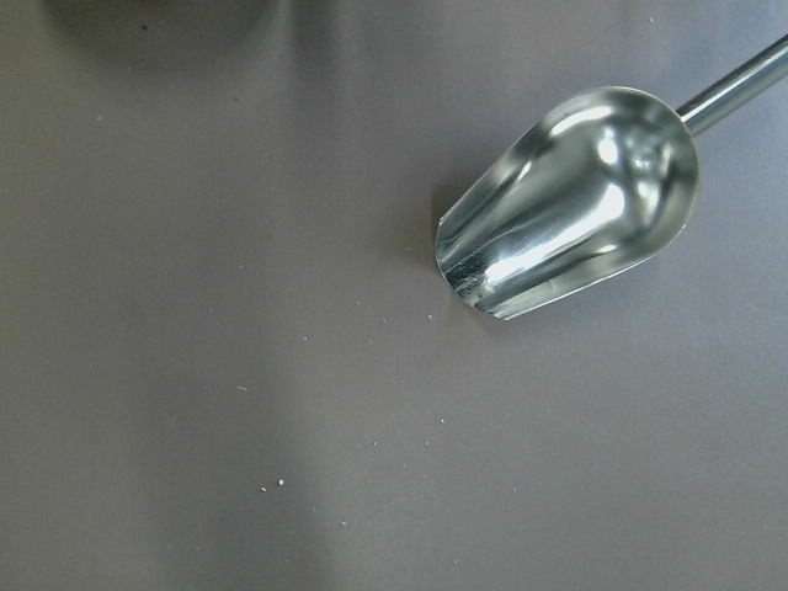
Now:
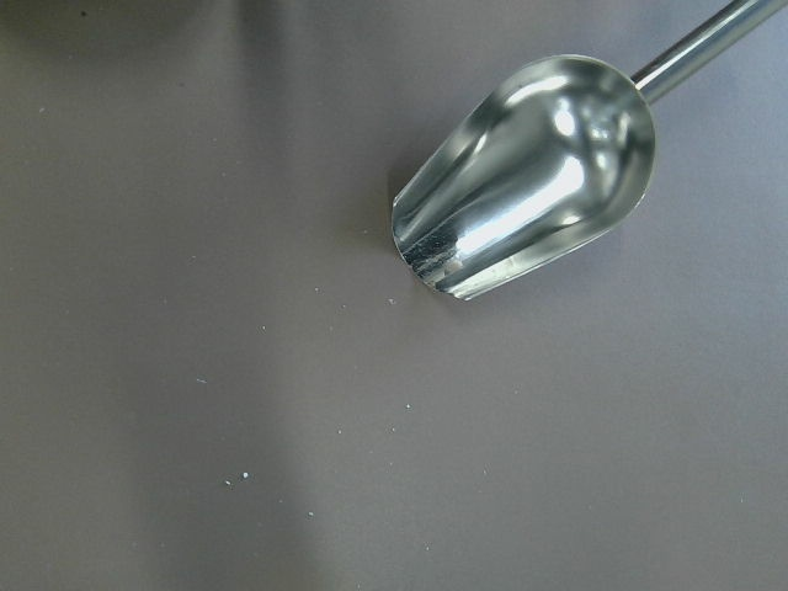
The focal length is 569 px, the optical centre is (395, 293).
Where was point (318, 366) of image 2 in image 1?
[356, 378]
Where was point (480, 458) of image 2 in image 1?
[510, 475]
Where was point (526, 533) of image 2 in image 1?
[552, 551]
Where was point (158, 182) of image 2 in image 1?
[209, 194]
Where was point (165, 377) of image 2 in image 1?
[207, 383]
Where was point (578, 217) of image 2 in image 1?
[616, 244]
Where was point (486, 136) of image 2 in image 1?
[531, 163]
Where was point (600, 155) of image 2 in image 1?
[641, 184]
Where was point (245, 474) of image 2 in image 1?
[281, 481]
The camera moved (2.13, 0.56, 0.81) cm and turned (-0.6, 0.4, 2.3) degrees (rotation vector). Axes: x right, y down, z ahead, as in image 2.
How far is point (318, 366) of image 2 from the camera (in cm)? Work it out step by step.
In image 1: (356, 378)
Lens distortion: small
Without the rotation = (356, 378) rotated by (0.6, -0.4, -2.3) degrees = (355, 374)
Disparity in x = 355 - 318 = 37 px
Pixels from centre = 355 - 395 = -40 px
Depth = (focal length * move right - pixels from centre * move ahead) / disparity = (569 * 2.13 - (-40) * 0.81) / 37 = (1211.97 - (-32.4)) / 37 = 1244.37 / 37 = 33.6 cm
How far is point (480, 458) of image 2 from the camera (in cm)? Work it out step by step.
In image 1: (510, 475)
Lens distortion: small
Without the rotation = (510, 475) rotated by (0.6, -0.4, -2.3) degrees = (513, 464)
Disparity in x = 513 - 480 = 33 px
Pixels from centre = 513 - 395 = 118 px
Depth = (focal length * move right - pixels from centre * move ahead) / disparity = (569 * 2.13 - 118 * 0.81) / 33 = (1211.97 - 95.58) / 33 = 1116.39 / 33 = 33.8 cm
